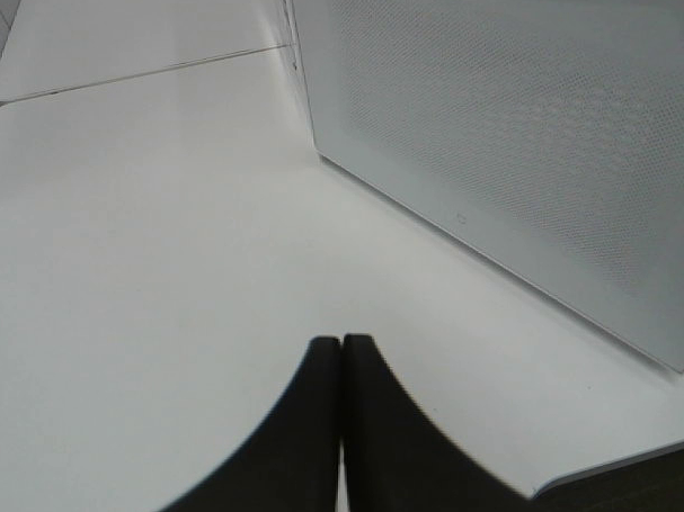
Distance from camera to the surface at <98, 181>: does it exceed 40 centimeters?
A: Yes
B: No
A

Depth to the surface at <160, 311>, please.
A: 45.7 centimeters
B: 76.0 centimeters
A

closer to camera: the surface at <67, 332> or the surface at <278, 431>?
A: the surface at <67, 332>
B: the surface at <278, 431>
B

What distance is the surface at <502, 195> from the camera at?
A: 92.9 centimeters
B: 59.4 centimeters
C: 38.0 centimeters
C

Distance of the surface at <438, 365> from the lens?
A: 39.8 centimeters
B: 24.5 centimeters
A

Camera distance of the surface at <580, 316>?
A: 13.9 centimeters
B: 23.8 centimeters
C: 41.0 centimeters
C

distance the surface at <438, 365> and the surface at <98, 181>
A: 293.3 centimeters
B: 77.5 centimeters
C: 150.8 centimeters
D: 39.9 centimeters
D

